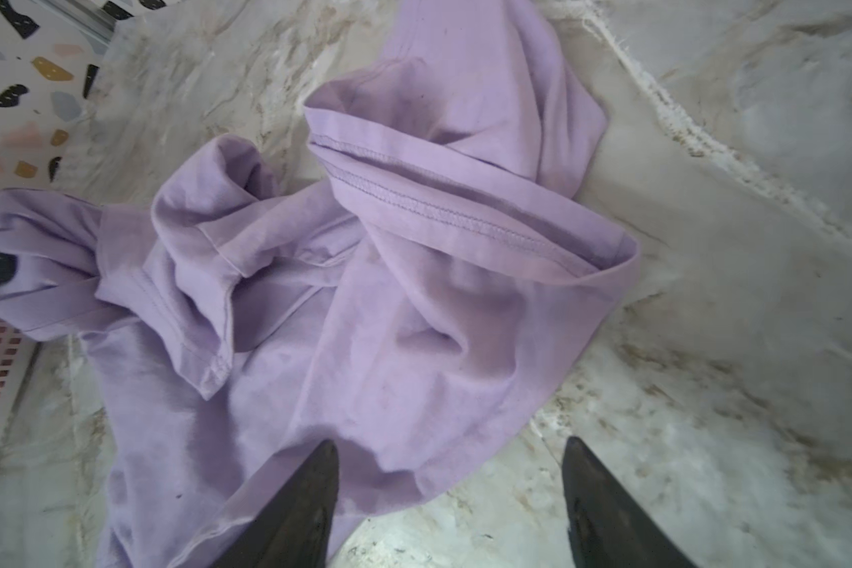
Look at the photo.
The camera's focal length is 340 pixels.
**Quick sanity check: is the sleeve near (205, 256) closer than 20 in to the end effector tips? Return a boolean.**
true

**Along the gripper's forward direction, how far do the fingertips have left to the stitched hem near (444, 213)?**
about 9.0 cm

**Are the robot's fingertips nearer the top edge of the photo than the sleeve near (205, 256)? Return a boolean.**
false

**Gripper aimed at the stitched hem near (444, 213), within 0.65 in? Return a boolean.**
false

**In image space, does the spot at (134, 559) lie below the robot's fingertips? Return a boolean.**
true

